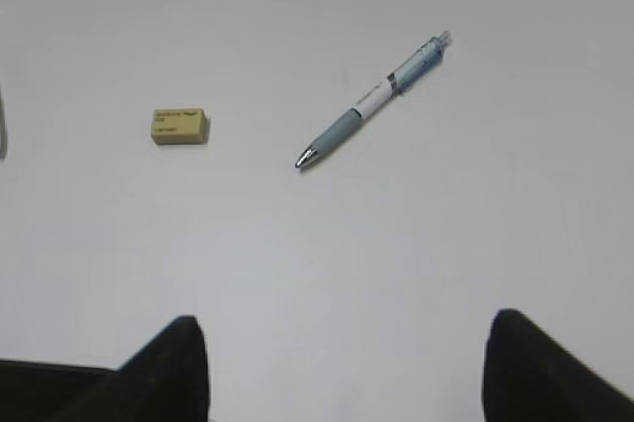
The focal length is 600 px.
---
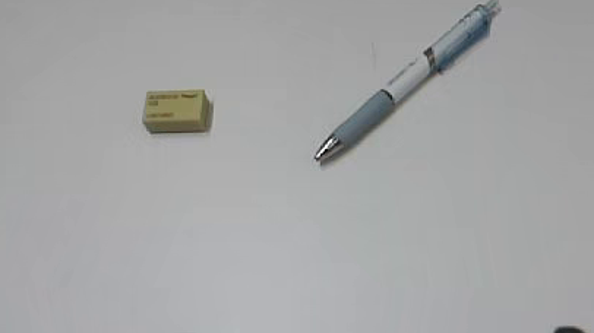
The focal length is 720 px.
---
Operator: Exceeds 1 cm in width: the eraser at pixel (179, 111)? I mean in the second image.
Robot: yes
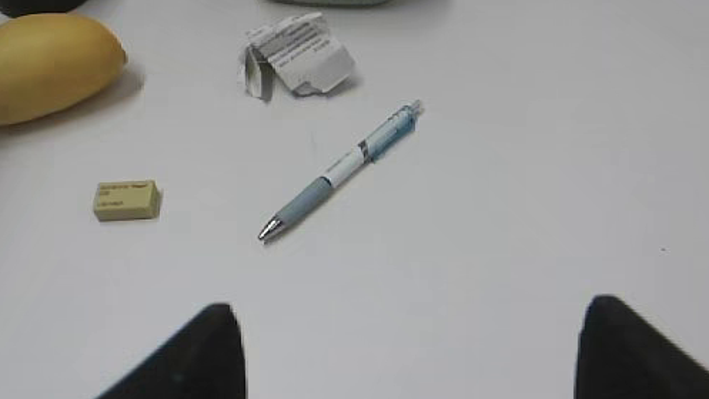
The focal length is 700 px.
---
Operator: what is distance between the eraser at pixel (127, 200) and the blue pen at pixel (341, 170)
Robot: 12.3 cm
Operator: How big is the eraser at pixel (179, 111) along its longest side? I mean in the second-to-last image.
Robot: 3.5 cm
